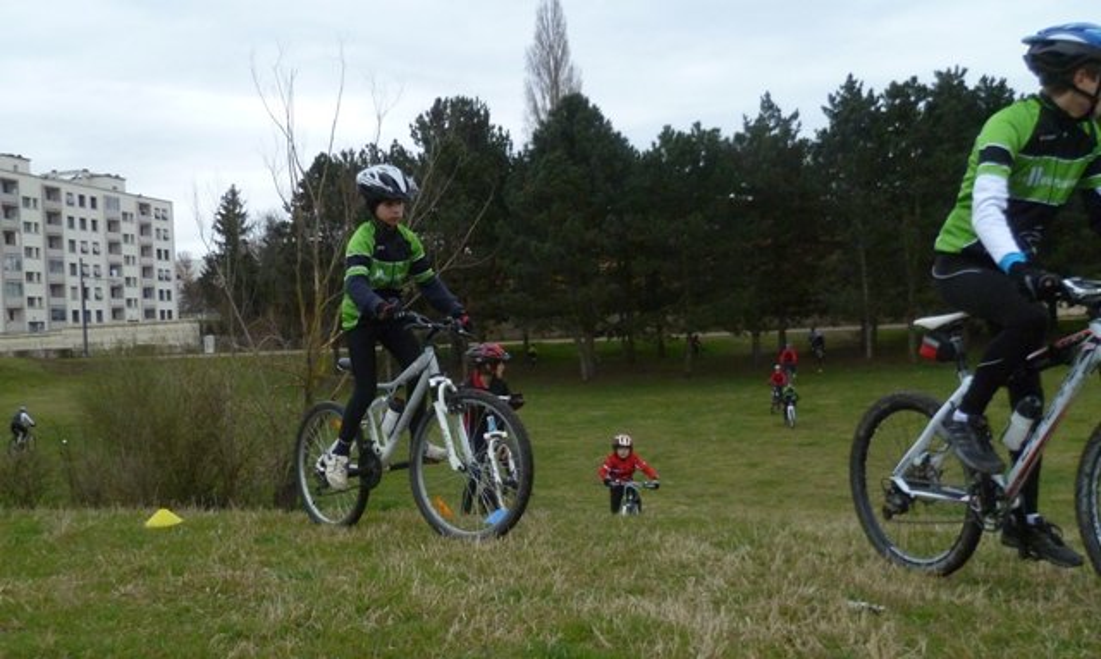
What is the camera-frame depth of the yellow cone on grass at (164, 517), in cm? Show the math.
Edges: (144, 523), (184, 520)
Physical span across the line of sight ≈ 27.8 cm
Span in pixels = √((184 − 144)² + (523 − 520)²) = 40 px
Focal length ≈ 1000 px
Distance from the camera = focal length × physical span ÷ span in pixels = 1000 × 27.8 ÷ 40 = 695.0 cm
